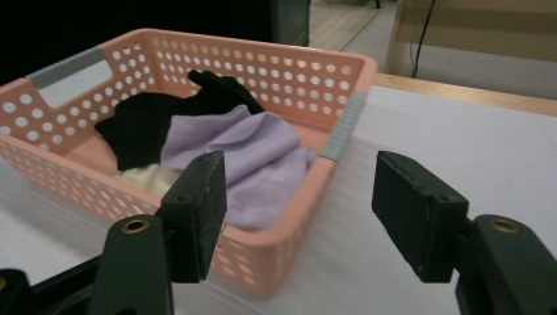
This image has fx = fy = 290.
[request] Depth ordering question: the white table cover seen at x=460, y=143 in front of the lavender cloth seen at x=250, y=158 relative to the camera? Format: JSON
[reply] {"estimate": false}
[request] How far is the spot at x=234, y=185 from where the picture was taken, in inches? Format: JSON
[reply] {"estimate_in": 9.2}
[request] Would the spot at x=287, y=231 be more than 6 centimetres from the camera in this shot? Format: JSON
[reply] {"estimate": true}
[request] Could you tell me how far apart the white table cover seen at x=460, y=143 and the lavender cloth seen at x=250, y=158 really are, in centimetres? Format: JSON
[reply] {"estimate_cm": 21.7}
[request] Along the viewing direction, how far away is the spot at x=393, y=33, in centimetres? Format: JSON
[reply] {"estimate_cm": 143.0}
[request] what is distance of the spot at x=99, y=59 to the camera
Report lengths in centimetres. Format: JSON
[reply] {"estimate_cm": 31.5}
